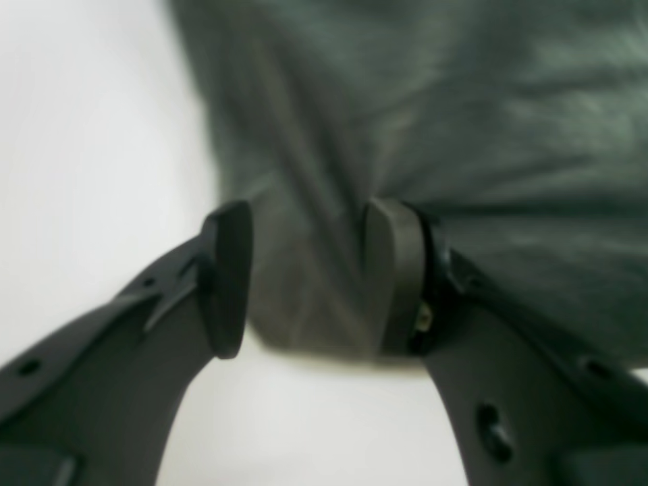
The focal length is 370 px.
- Need depth of the spot at pixel (176, 147) from the camera.
- 6.3 inches
- Which is the more faraway one, the spot at pixel (418, 291) or the spot at pixel (94, 395)?
- The spot at pixel (418, 291)
- Where along the depth axis is the spot at pixel (239, 226), counting from the camera?
- 4.2 inches
- From where the camera sits, does the spot at pixel (522, 348) lie nearer than the spot at pixel (149, 126)? Answer yes or no.
- Yes
- What distance is the spot at pixel (545, 125) from the camera at?
- 5.4 inches
- Estimate the real-world distance between the spot at pixel (149, 126) and the spot at pixel (418, 291).
- 5.5 inches
